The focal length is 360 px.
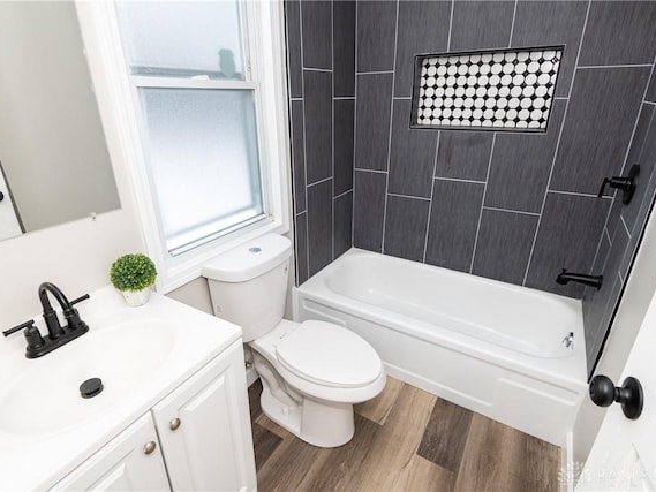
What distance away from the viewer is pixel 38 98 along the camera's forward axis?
0.93m

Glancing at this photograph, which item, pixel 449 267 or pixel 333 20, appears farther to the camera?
pixel 449 267

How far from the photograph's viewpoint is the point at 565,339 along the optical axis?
1.85 metres

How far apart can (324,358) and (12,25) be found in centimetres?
142

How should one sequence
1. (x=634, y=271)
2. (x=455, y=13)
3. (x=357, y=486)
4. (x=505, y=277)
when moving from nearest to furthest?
(x=634, y=271), (x=357, y=486), (x=455, y=13), (x=505, y=277)

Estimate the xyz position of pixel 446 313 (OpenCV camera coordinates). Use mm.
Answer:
(760, 437, 2347)

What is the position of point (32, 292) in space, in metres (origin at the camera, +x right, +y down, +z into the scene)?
(-0.82, 0.13, 0.97)

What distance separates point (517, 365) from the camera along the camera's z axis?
1604 mm

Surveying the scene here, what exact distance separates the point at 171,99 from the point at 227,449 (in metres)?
1.22

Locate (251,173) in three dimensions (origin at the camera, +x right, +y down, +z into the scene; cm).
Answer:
(-37, -35, 174)

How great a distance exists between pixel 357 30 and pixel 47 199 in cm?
181

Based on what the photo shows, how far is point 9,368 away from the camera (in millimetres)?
869

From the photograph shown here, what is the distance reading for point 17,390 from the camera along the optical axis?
0.84 m

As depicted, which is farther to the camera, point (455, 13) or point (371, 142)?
point (371, 142)

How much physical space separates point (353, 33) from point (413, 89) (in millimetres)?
462

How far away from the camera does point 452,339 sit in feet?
5.70

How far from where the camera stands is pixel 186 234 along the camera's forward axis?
1.49 meters

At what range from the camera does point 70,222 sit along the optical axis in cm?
104

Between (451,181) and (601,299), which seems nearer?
(601,299)

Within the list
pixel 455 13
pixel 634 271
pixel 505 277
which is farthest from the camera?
pixel 505 277

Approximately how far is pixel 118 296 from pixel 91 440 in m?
0.55

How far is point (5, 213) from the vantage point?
35.5 inches

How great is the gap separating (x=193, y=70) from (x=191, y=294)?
86 cm
